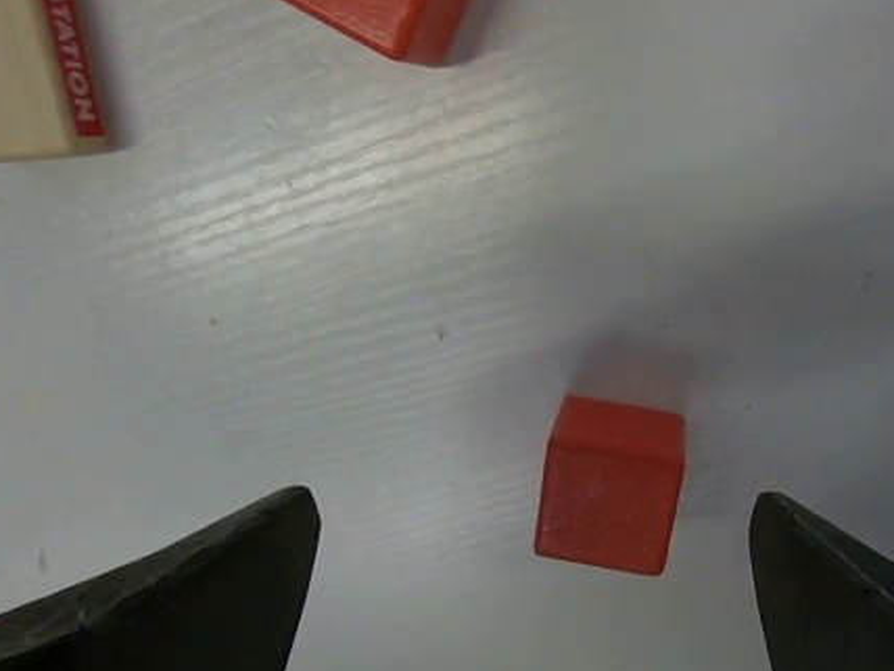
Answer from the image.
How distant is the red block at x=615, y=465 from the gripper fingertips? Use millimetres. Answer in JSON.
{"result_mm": 32}

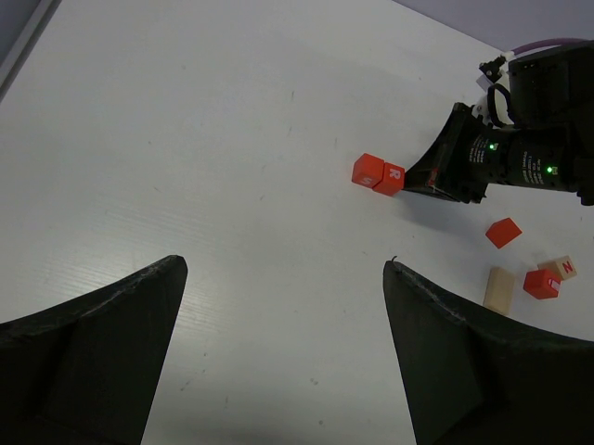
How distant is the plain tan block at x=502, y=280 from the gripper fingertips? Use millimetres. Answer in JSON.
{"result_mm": 443}

